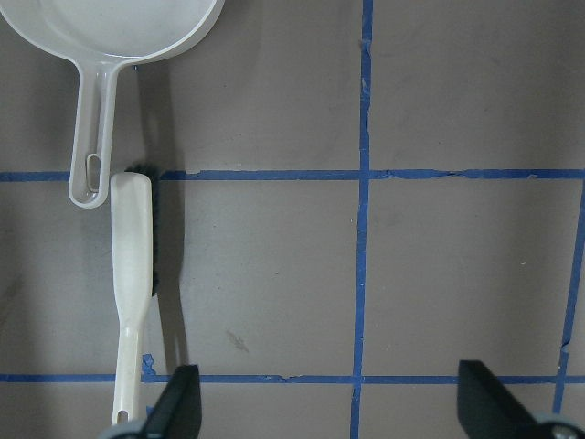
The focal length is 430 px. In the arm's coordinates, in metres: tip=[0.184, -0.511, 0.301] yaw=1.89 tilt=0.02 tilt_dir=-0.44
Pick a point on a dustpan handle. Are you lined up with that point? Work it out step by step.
Dustpan handle: at (96, 102)
Going straight down, the gripper lands at: (310, 236)
Error right in the picture ~ -0.189 m
Error up in the picture ~ 0.137 m
Picture right, in the arm's axes = (cos(yaw), sin(yaw)) = (cos(1.89), sin(1.89)) = (-0.314, 0.949)
Picture up, in the arm's axes = (-sin(yaw), cos(yaw)) = (-0.949, -0.314)
Move = error right * picture right + error up * picture up = -0.189 * (-0.314, 0.949) + 0.137 * (-0.949, -0.314) = (-0.071, -0.222) m
New position = tip + move = (0.184, -0.511) + (-0.071, -0.222) = (0.113, -0.733) m
Length of the move = sqrt((-0.071)**2 + (-0.222)**2) = 0.233 m
Lined up (within 0.02 m)? 0.233 >= 0.02, so no
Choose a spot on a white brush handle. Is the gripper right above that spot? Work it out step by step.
White brush handle: at (131, 187)
Going straight down, the gripper lands at: (310, 236)
Error right in the picture ~ -0.170 m
Error up in the picture ~ 0.060 m
Picture right, in the arm's axes = (cos(yaw), sin(yaw)) = (cos(1.89), sin(1.89)) = (-0.314, 0.949)
Picture up, in the arm's axes = (-sin(yaw), cos(yaw)) = (-0.949, -0.314)
Move = error right * picture right + error up * picture up = -0.170 * (-0.314, 0.949) + 0.060 * (-0.949, -0.314) = (-0.004, -0.180) m
New position = tip + move = (0.184, -0.511) + (-0.004, -0.180) = (0.180, -0.691) m
Length of the move = sqrt((-0.004)**2 + (-0.180)**2) = 0.180 m
Lined up (within 0.02 m)? 0.180 >= 0.02, so no
